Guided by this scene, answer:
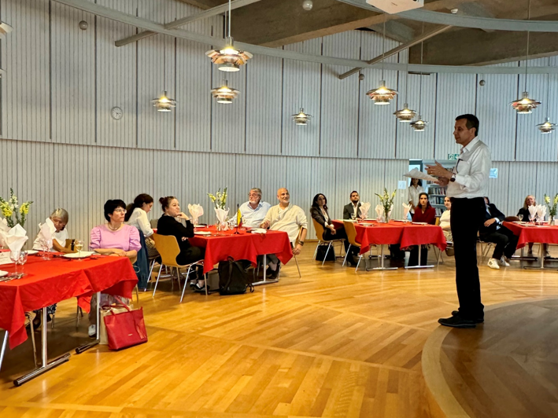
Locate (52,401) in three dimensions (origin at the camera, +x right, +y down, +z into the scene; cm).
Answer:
(-157, 134, 342)

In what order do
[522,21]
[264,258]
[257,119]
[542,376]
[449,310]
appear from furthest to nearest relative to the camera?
[257,119], [522,21], [264,258], [449,310], [542,376]

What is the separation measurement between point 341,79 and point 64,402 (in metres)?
11.6

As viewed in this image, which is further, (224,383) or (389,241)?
(389,241)

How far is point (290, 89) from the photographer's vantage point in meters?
12.7

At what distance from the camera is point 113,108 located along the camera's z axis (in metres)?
10.0

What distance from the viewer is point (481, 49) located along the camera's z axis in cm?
1310

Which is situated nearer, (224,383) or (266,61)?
(224,383)

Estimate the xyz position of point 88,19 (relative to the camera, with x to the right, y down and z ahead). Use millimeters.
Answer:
(-3672, -3665, 9538)

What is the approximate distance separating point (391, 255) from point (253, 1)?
5658 mm

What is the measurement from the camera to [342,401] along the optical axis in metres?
3.49

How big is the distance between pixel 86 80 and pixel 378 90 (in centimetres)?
564

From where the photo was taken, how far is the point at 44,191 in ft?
30.0

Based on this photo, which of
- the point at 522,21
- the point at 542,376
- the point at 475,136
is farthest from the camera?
the point at 522,21

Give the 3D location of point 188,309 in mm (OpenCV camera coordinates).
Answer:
(-1109, 1229, 6055)

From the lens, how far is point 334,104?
525 inches

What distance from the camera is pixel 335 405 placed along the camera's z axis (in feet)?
11.2

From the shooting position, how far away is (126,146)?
10278mm

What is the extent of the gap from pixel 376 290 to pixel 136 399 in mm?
4500

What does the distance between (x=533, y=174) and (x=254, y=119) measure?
329 inches

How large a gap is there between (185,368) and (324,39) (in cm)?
1075

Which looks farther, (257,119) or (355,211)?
(257,119)

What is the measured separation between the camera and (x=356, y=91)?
13593mm
